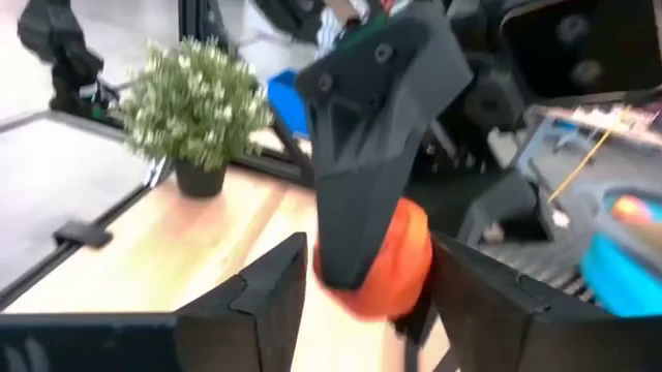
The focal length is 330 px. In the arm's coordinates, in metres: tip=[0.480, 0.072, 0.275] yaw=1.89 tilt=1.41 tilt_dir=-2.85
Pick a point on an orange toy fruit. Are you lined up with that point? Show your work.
Orange toy fruit: pixel (385, 299)
Spot straight below the gripper: (364, 244)
Error right in the image ≈ 0.004 m
Error up in the image ≈ -0.021 m
Image right, in the arm's axes = (cos(yaw), sin(yaw)) = (cos(1.89), sin(1.89)) = (-0.314, 0.949)
Image up, in the arm's axes = (-sin(yaw), cos(yaw)) = (-0.949, -0.314)
Move = error right * image right + error up * image up = 0.004 * (-0.314, 0.949) + (-0.021) * (-0.949, -0.314) = (0.019, 0.010) m
New position = tip + move = (0.480, 0.072) + (0.019, 0.010) = (0.499, 0.082) m
Length of the move = sqrt(0.019^2 + 0.010^2) = 0.021 m
Lined up (within 0.02 m)? 0.021 >= 0.02, so no
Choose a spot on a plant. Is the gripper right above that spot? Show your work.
Plant: pixel (193, 109)
Spot straight below the gripper: (364, 244)
Error right in the image ≈ -0.161 m
Error up in the image ≈ 0.299 m
Image right, in the arm's axes = (cos(yaw), sin(yaw)) = (cos(1.89), sin(1.89)) = (-0.314, 0.949)
Image up, in the arm's axes = (-sin(yaw), cos(yaw)) = (-0.949, -0.314)
Move = error right * image right + error up * image up = -0.161 * (-0.314, 0.949) + 0.299 * (-0.949, -0.314) = (-0.233, -0.247) m
New position = tip + move = (0.480, 0.072) + (-0.233, -0.247) = (0.247, -0.175) m
Length of the move = sqrt((-0.233)^2 + (-0.247)^2) = 0.340 m
Lined up (within 0.02 m)? 0.340 >= 0.02, so no
